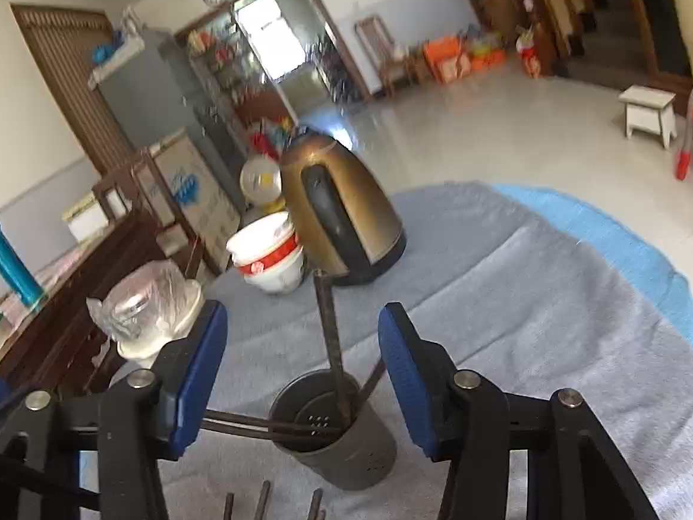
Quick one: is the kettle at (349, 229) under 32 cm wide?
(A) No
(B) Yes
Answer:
(B)
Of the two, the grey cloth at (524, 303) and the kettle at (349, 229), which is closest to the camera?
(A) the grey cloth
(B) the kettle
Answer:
(A)
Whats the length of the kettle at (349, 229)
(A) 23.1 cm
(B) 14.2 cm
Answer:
(A)
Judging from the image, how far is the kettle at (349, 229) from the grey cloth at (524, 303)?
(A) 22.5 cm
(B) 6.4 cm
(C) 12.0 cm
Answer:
(A)
